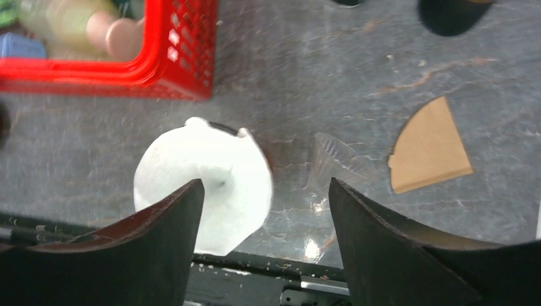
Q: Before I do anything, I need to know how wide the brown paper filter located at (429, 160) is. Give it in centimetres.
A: about 10.7 centimeters
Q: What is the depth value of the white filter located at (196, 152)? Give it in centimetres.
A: about 20.6 centimeters
